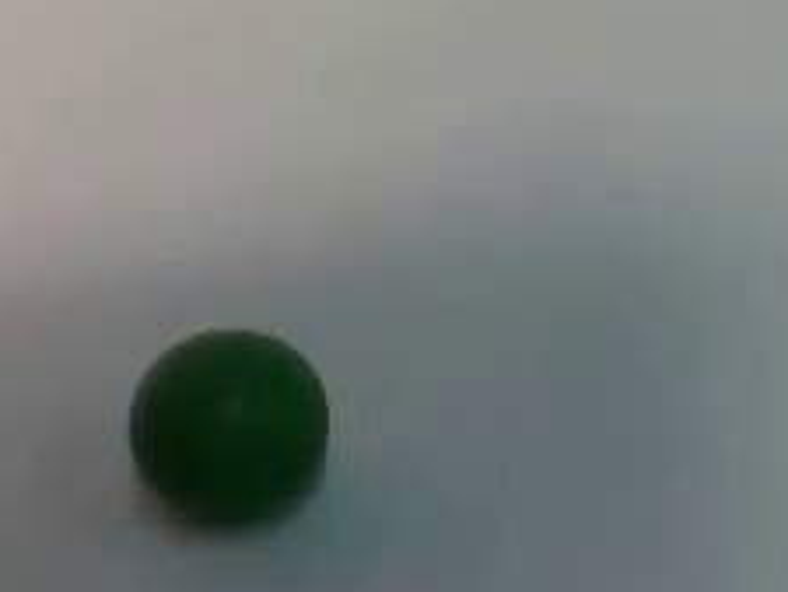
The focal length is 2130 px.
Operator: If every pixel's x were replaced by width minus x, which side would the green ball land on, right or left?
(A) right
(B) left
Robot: A
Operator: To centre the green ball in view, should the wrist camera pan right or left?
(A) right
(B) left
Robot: B
